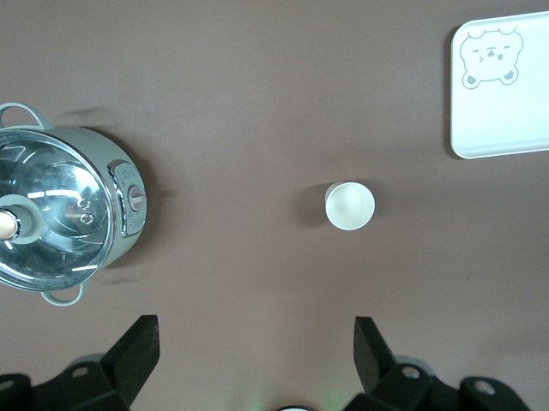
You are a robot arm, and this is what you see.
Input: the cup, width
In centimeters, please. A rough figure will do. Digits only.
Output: 8
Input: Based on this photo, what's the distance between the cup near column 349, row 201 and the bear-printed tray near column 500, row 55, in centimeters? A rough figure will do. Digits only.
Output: 35
